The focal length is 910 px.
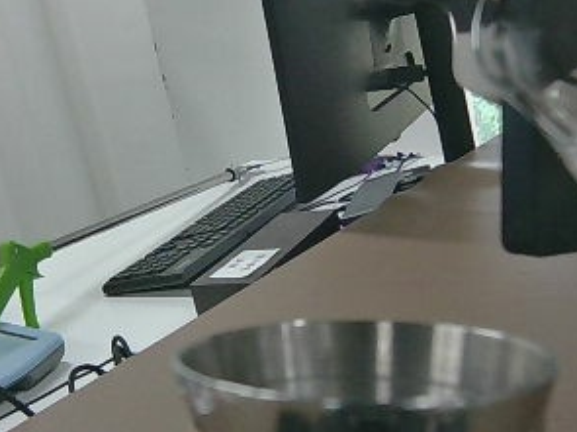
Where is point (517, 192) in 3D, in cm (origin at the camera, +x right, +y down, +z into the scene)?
(4.0, -0.4, 15.9)

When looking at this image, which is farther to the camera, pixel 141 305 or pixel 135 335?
pixel 141 305

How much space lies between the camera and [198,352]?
0.675 ft

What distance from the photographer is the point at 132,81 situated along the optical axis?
246.3 centimetres

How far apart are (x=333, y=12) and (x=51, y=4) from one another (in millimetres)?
1702

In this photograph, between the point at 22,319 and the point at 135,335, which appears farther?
the point at 22,319

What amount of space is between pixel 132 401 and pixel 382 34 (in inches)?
25.10

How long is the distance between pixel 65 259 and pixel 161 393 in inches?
32.12

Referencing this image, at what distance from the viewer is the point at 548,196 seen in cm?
15.7

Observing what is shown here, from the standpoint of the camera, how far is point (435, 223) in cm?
89.3

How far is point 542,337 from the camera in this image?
2.024 ft

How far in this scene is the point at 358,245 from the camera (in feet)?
2.878

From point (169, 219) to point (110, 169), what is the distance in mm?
1145

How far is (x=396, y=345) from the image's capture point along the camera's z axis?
0.213 m

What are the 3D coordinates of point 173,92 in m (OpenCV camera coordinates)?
(-0.311, -0.333, 2.439)

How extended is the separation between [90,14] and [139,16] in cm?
16.3

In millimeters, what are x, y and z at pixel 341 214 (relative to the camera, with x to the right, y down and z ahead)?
(67, -3, 1158)

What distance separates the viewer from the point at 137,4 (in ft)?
7.754

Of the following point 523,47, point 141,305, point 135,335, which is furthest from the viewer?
point 141,305

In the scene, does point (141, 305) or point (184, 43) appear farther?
point (184, 43)

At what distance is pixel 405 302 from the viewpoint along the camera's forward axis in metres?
0.723

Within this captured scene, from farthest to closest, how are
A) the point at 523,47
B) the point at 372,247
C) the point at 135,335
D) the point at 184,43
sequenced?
the point at 184,43, the point at 135,335, the point at 372,247, the point at 523,47

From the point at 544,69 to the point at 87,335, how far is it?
0.997 m
